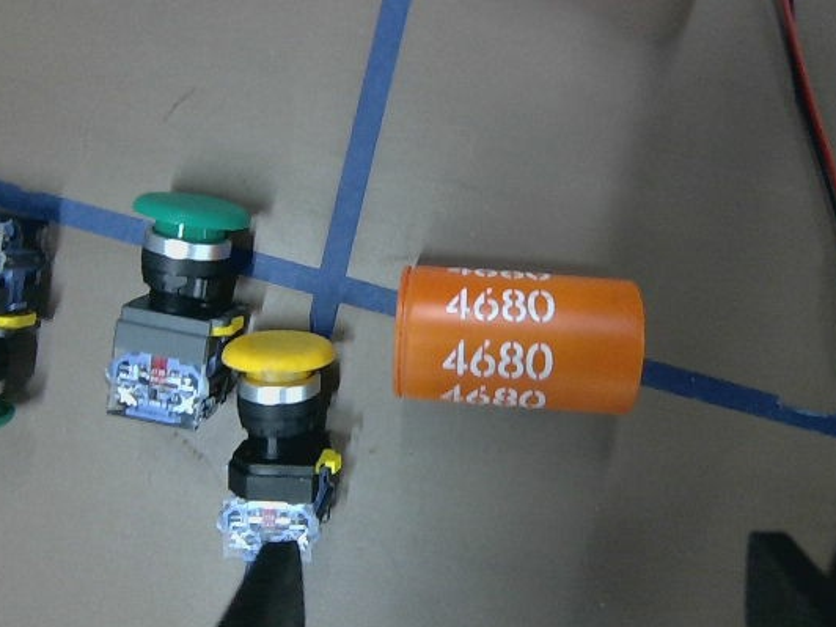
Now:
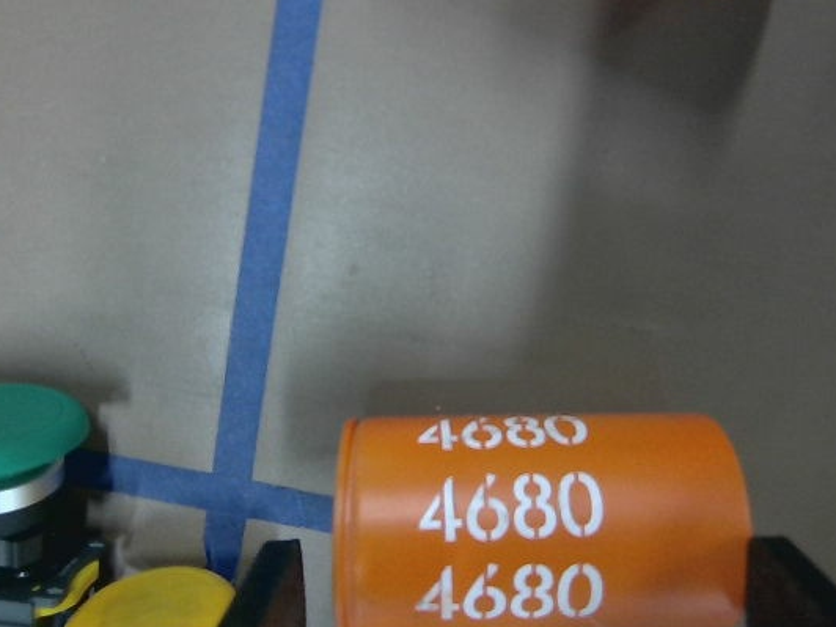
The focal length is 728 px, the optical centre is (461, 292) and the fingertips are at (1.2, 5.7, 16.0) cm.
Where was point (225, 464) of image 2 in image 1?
[329, 263]
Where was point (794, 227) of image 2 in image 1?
[708, 125]
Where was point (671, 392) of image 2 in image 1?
[621, 236]
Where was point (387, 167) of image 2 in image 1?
[452, 71]
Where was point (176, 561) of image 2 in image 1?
[290, 327]
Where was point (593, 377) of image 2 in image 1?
[571, 223]
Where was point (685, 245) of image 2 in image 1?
[638, 136]
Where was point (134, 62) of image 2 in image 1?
out of view
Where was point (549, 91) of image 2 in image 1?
[559, 29]
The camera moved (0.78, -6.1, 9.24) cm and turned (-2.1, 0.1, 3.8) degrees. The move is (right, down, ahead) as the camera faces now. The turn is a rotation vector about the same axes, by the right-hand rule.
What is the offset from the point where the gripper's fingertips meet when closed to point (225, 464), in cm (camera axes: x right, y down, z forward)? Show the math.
Match in image 1: (329, 263)
Lens distortion: small
Without the rotation = (329, 263) rotated by (2.1, -0.1, -3.8) degrees = (325, 245)
Parallax in y = 245 - 464 = -219 px
Pixels from centre = 245 - 292 = -47 px
Depth = (focal length * move down - pixels from centre * move ahead) / parallax = (728 * (-6.1) - (-47) * 9.24) / (-219) = (-4440.8 - (-434.28)) / (-219) = -4006.52 / (-219) = 18.3 cm
Right of the camera = (x - centre x) * depth / focal length = (225 - 461) * 18.3 / 728 = -5.9 cm
Down from the camera = (y - centre y) * depth / focal length = (464 - 292) * 18.3 / 728 = 4.3 cm
Offset = (right, down, depth) - fingertips = (-5.9, 4.3, 18.3) - (1.2, 5.7, 16.0) = (-7.1, -1.4, 2.3) cm
If I closed now, would that point be between the fingertips? no
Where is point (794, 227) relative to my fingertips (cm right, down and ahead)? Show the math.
Match in image 1: (708, 125)
Lens distortion: small
Without the rotation = (708, 125) rotated by (2.1, -0.1, -3.8) degrees = (696, 81)
Parallax in y = 81 - 227 = -146 px
Pixels from centre = 81 - 292 = -211 px
Depth = (focal length * move down - pixels from centre * move ahead) / parallax = (728 * (-6.1) - (-211) * 9.24) / (-146) = (-4440.8 - (-1949.64)) / (-146) = -2491.16 / (-146) = 17.1 cm
Right of the camera = (x - centre x) * depth / focal length = (794 - 461) * 17.1 / 728 = 7.8 cm
Down from the camera = (y - centre y) * depth / focal length = (227 - 292) * 17.1 / 728 = -1.5 cm
Offset = (right, down, depth) - fingertips = (7.8, -1.5, 17.1) - (1.2, 5.7, 16.0) = (6.6, -7.2, 1.1) cm
If I closed now, would that point be between the fingertips? no
